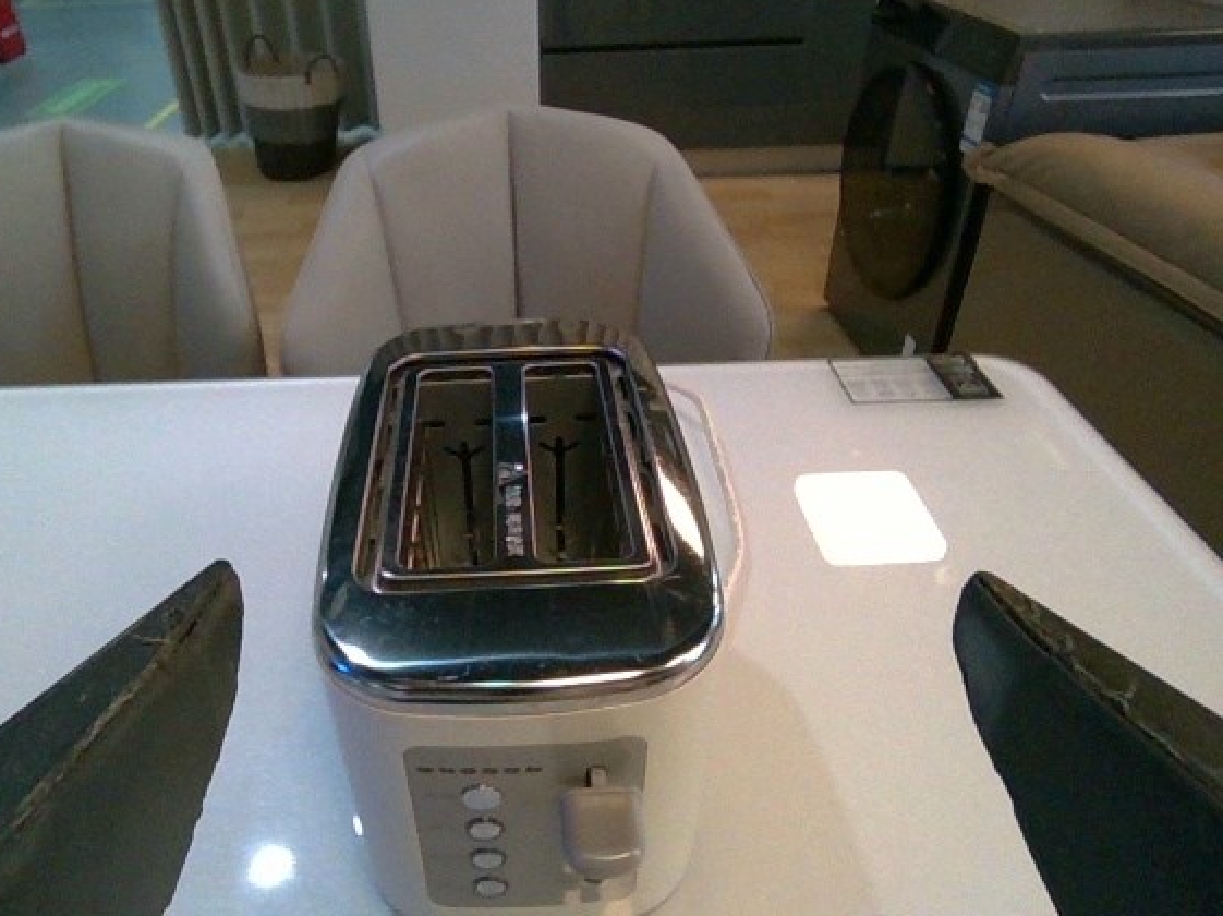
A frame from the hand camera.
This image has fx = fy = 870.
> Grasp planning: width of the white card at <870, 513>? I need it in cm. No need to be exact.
Around 9cm across.
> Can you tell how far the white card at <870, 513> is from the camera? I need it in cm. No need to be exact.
Maybe 63cm.
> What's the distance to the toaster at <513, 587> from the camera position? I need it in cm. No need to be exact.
Close to 31cm.
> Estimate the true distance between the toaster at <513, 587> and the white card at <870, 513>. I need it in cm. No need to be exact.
Looks like 41cm.
